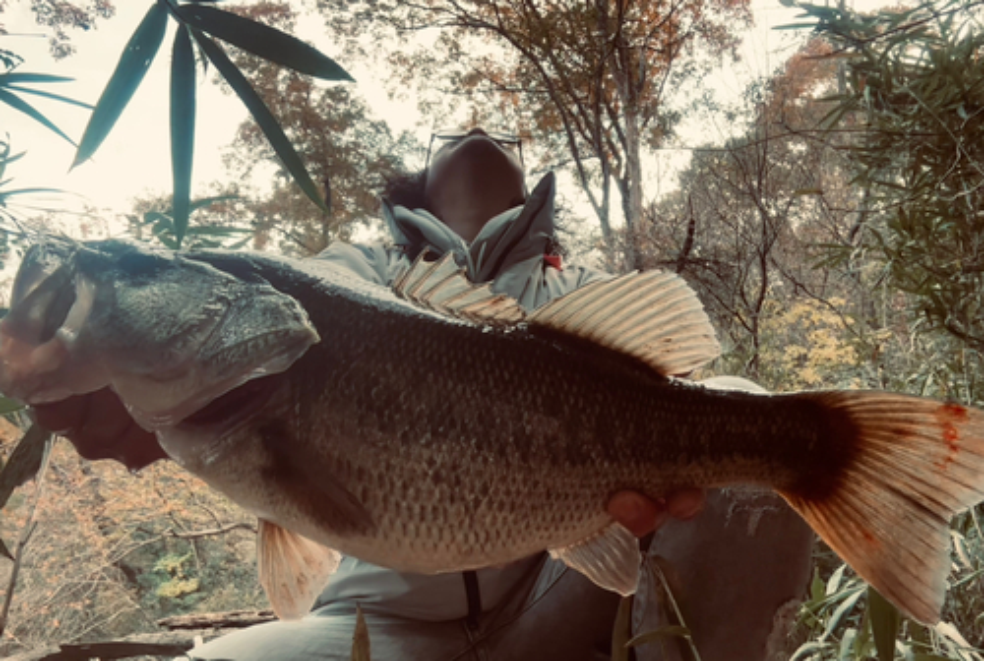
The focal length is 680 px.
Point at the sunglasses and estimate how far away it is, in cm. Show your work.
Position in the image: (465, 134)
Endpoints: (431, 140), (522, 142)
Apparent span = √((522 - 431)² + (142 - 140)²) = 91 px
Physical span ≈ 14.3 cm
Depth = focal length × physical span / apparent span = 680 × 14.3 / 91 = 106.9 cm
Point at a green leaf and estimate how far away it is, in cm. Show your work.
Position in the image: (182, 128)
Endpoints: (180, 244), (184, 26)
Apparent span = √((184 - 180)² + (244 - 26)²) = 218 px
Physical span ≈ 14.2 cm
Depth = focal length × physical span / apparent span = 680 × 14.2 / 218 = 44.3 cm
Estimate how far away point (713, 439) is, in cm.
44.6
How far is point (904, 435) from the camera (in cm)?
41.5
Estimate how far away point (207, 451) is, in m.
0.42
